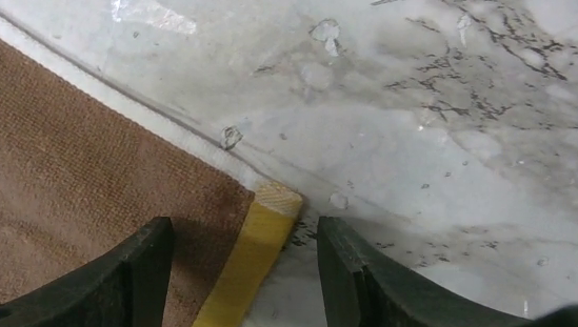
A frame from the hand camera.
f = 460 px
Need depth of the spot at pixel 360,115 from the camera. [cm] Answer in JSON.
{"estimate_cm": 14.6}
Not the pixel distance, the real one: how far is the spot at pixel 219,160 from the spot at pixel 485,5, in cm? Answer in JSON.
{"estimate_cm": 9.5}
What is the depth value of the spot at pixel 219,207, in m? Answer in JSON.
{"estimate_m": 0.156}
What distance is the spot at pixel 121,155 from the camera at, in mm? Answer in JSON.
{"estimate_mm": 158}
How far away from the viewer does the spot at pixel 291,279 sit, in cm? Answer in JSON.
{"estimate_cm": 15.7}
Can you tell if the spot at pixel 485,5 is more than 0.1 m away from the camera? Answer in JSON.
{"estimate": true}
